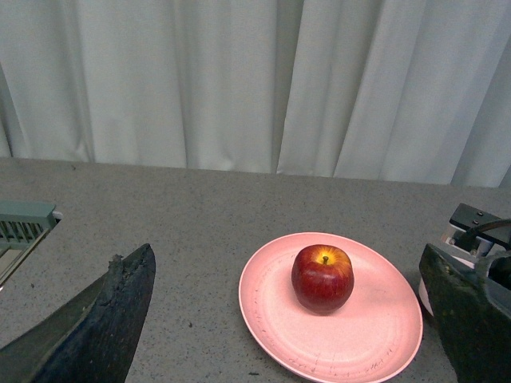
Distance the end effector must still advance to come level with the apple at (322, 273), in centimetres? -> approx. 19.3 cm
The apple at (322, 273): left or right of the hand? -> right
